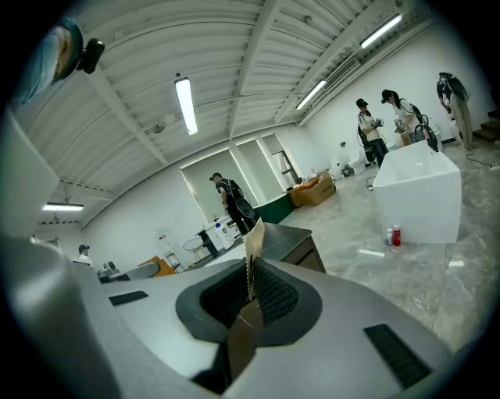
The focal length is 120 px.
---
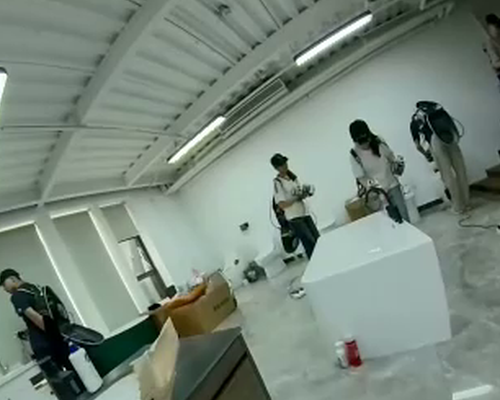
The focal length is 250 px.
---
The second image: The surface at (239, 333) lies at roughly 65 cm from the camera.
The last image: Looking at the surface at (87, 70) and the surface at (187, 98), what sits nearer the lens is the surface at (87, 70).
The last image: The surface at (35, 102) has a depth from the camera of 181 cm.
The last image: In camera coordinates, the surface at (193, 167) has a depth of 513 cm.
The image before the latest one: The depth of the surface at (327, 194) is 265 cm.
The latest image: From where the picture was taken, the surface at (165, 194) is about 542 cm away.
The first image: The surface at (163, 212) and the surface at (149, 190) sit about 72 cm from each other.
